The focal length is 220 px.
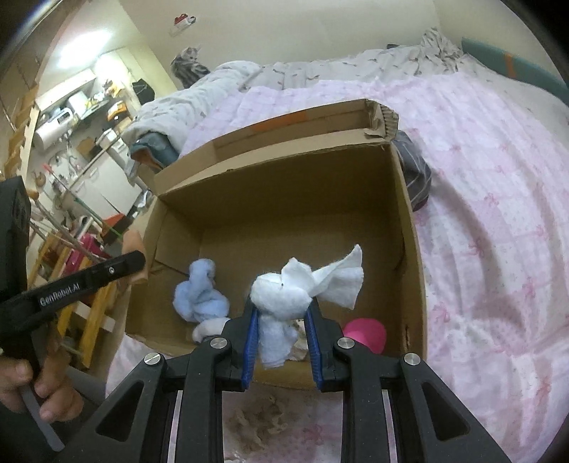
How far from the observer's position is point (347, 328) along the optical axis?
7.43 inches

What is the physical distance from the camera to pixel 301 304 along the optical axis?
0.338ft

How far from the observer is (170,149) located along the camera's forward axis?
503 mm

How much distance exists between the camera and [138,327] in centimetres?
20.5

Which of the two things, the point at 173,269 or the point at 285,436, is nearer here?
the point at 285,436

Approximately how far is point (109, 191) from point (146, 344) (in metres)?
2.672

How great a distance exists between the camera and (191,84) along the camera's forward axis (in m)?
0.898

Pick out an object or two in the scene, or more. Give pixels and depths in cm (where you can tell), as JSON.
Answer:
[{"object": "bedspread", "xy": [498, 214]}, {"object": "white cloth toy", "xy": [285, 289], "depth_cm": 10.4}, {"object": "blue plush", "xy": [203, 292], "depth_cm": 23.0}, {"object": "brown fuzzy toy", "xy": [260, 420], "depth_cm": 16.2}]

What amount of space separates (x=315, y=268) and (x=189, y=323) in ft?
0.623

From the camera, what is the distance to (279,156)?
0.189 meters

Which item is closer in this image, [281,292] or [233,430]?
[281,292]

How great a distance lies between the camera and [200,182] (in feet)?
0.735

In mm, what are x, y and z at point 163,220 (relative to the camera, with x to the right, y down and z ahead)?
(-159, -35, 260)

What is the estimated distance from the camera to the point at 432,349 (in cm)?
15.9

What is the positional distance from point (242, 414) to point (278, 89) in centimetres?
96.9

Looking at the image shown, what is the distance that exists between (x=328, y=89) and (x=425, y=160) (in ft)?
1.608

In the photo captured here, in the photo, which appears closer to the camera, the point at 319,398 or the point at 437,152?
the point at 319,398

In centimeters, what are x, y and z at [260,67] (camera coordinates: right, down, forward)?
(-12.2, -101.0, 91.8)
